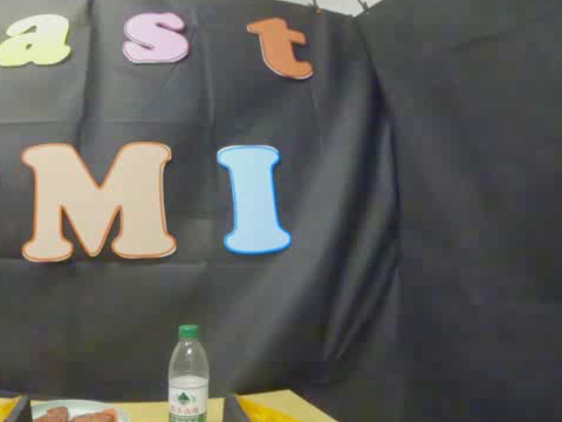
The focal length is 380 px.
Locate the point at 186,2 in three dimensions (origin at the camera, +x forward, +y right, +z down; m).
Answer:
(1.125, -0.237, -0.829)

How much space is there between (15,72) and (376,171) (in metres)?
1.118

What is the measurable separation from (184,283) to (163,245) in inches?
4.68

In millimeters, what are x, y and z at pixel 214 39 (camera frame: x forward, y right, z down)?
(1113, -157, -630)

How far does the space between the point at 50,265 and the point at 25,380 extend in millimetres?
355

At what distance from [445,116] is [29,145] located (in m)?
1.150

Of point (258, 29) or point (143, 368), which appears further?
point (258, 29)

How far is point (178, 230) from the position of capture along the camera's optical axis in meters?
0.932

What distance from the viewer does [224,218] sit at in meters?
0.982

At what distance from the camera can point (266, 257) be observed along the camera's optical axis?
3.274ft

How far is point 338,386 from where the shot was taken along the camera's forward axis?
37.87 inches

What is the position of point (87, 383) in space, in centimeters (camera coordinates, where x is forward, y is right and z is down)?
(76.0, -44.6, 49.0)

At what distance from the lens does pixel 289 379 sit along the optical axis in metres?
0.915

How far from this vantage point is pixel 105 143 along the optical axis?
0.909 meters

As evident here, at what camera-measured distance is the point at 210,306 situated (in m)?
0.915

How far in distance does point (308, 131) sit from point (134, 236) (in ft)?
2.016

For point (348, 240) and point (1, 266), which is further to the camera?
point (348, 240)

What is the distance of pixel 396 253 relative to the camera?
3.635 feet

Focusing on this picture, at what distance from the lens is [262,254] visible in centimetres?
99.6

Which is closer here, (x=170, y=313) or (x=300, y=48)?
(x=170, y=313)

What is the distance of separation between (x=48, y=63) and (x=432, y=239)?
1.227 meters
